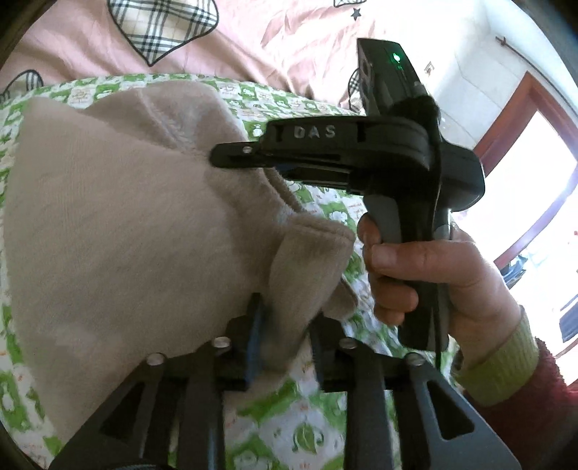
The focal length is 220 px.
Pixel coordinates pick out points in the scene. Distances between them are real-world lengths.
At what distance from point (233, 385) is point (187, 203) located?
0.363 ft

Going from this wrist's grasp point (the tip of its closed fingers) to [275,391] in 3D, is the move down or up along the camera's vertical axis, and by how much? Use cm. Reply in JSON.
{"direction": "down", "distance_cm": 5.8}

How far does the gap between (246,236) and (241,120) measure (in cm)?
19.1

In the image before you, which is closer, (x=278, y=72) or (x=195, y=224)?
(x=195, y=224)

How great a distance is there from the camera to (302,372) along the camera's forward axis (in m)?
0.131

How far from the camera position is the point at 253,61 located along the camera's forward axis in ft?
1.012

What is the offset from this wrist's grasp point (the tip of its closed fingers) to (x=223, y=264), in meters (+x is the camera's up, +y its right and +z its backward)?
(0.022, -0.037, -0.002)

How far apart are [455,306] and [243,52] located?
17.66 inches

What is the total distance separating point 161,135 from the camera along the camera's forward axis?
141mm

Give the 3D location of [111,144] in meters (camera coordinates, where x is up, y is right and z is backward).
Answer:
(0.076, -0.134, -0.121)

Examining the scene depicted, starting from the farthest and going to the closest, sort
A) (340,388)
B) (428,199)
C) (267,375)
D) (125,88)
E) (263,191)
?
1. (125,88)
2. (263,191)
3. (267,375)
4. (428,199)
5. (340,388)

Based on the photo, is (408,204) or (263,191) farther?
(263,191)

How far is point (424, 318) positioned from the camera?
0.111 m

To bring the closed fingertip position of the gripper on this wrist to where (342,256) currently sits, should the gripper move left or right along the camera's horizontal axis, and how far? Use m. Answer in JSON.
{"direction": "right", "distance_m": 0.028}

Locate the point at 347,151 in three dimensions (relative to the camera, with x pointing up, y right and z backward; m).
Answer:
(0.040, 0.028, -0.089)

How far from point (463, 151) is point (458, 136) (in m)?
1.830

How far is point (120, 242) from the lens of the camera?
0.342ft

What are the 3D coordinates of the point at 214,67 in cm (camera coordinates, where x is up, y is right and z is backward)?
(31.4, -12.6, -29.2)

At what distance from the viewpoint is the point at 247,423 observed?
0.101 metres

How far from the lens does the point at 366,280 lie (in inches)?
7.92

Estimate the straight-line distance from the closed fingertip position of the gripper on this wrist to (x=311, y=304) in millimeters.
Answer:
29

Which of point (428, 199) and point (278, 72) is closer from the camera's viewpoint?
point (428, 199)

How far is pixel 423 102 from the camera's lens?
0.083m

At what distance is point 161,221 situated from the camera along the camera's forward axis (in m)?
0.121

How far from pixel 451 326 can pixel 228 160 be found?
191mm

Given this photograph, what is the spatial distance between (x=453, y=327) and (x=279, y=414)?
0.124 meters

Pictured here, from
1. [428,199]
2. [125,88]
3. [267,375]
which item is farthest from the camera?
[125,88]
